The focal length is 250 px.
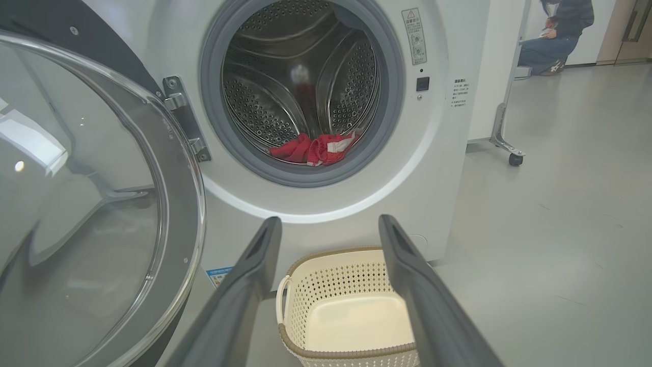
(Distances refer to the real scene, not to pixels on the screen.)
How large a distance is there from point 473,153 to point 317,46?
946 mm

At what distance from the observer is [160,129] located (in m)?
0.25

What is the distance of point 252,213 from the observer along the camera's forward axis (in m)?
0.48

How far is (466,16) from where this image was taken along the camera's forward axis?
349 mm

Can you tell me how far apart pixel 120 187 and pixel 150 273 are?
0.342 feet

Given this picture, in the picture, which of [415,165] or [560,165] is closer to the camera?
[415,165]

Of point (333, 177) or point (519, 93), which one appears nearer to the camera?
point (333, 177)

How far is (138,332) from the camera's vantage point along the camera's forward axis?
0.769 ft

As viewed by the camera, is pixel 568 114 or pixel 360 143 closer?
pixel 360 143

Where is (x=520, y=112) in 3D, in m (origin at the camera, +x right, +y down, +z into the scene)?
(1.336, -0.595, 1.661)

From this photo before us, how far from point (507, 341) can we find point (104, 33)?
0.79m

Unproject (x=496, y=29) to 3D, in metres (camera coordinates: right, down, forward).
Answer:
(0.646, -0.644, 0.903)

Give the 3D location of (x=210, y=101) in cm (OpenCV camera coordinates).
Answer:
(-18.2, -15.1, 38.2)

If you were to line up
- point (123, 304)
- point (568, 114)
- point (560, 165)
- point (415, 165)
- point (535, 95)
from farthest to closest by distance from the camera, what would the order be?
point (535, 95)
point (568, 114)
point (560, 165)
point (415, 165)
point (123, 304)

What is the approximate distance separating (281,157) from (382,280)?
0.36 meters

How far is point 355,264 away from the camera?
0.56 metres

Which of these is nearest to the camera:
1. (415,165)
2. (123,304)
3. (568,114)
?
(123,304)

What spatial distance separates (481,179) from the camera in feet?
3.29

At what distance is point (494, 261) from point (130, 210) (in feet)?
2.56

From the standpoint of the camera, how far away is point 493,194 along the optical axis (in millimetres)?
904

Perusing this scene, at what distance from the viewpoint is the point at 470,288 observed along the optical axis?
23.23 inches

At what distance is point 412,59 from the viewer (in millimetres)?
387

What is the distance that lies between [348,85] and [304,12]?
0.21 meters
